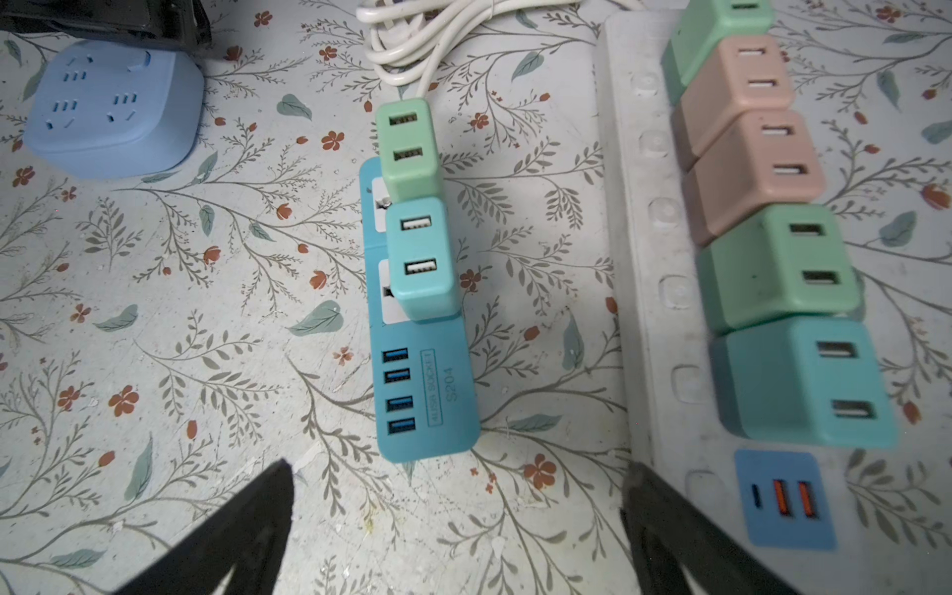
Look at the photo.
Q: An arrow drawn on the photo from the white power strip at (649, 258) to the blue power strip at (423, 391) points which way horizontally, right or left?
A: left
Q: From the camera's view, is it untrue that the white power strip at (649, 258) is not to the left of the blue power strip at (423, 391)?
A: no
